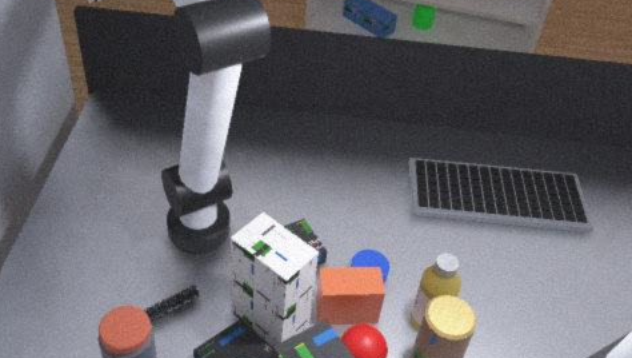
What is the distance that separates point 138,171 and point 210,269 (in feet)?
0.81

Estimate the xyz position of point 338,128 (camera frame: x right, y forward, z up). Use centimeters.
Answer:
(4.2, 132.0, 9.5)

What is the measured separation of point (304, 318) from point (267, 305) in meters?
0.08

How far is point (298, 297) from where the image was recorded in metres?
0.92

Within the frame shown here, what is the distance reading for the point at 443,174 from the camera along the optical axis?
1.23 metres

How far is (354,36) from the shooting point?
4.050 ft

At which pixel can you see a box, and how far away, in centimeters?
(232,350), 94.4 centimeters

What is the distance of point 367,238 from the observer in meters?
1.14

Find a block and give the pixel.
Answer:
[350, 295]

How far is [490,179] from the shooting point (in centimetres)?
123.0

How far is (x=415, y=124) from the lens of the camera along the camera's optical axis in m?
1.35

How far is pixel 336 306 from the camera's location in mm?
985

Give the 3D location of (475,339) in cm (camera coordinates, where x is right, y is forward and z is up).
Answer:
(22.9, 101.8, -23.0)

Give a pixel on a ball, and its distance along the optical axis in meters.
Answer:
(367, 346), 0.923 meters

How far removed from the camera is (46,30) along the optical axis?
3.978ft

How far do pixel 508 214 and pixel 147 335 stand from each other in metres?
0.64
